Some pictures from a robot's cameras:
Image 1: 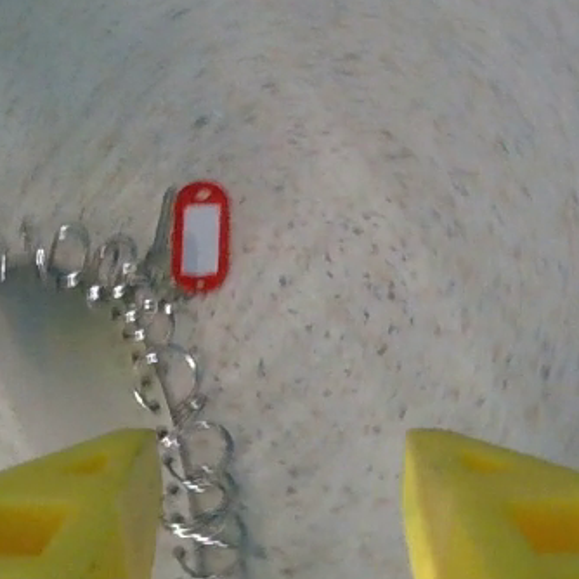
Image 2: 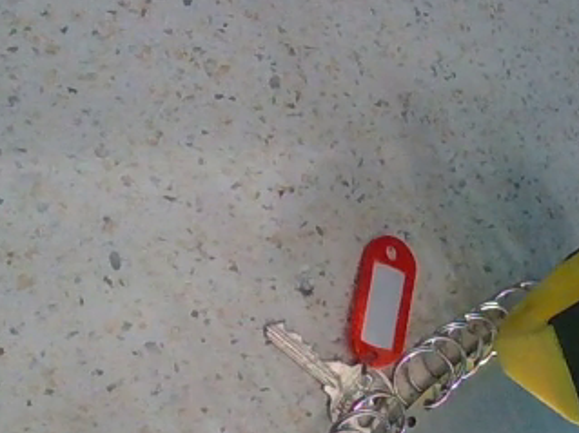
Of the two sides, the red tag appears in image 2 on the right.
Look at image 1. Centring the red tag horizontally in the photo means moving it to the right.
